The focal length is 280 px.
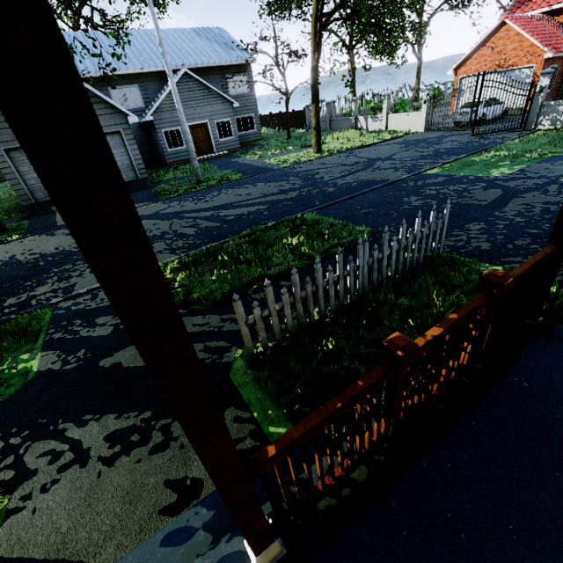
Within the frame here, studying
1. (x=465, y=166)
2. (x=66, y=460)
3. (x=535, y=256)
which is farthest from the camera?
(x=465, y=166)

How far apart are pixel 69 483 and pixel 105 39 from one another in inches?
1172

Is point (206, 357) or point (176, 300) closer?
point (206, 357)

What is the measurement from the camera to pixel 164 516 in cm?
233

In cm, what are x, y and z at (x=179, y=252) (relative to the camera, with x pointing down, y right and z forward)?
(-79, -274, 759)

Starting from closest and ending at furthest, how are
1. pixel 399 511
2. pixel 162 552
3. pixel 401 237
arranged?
1. pixel 399 511
2. pixel 162 552
3. pixel 401 237

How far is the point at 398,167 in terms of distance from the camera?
39.5ft

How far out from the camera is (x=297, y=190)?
439 inches

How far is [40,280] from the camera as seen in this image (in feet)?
23.8

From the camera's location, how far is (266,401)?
10.3 feet

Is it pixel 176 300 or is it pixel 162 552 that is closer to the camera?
pixel 162 552

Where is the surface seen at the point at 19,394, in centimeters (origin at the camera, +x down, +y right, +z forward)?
(153, -355, 382)

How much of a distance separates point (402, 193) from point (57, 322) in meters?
9.51

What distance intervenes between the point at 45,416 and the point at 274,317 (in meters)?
3.05

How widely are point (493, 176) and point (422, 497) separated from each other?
10.3 meters

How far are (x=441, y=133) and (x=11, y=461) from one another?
23.0m

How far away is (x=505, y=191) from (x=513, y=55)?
68.7 feet

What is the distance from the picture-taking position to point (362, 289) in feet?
14.1

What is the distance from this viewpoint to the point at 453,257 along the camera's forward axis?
5.11 metres

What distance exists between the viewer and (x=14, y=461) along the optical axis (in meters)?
3.01

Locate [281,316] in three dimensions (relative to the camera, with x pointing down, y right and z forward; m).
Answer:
(0.55, 0.01, 4.45)

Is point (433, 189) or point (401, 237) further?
point (433, 189)

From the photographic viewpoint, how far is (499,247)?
5.19 metres
